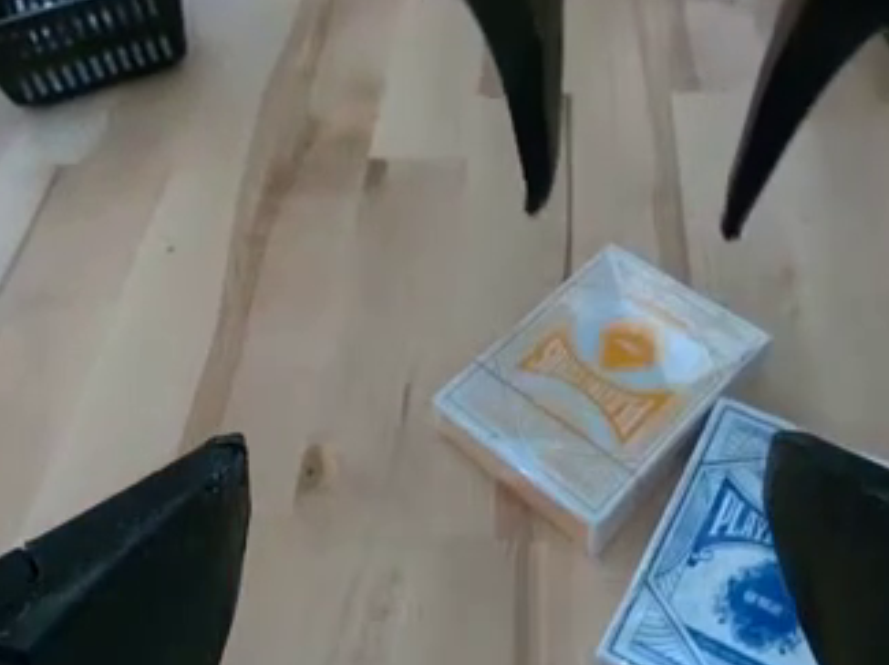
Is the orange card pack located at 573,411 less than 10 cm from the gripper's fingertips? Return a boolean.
False
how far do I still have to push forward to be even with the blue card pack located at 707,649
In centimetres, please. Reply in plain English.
The axial distance from the jaws to the blue card pack located at 707,649 is 8.5 cm.
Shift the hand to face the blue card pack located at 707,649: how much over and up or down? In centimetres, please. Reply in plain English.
To center the blue card pack located at 707,649 on the tool axis, the gripper moves 5.9 cm right and 10.1 cm down.
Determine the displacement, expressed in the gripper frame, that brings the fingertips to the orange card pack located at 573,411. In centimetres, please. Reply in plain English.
Measured from the fingertips in the gripper's frame, the orange card pack located at 573,411 lies 3.3 cm right, 6.6 cm down and 15.0 cm forward.
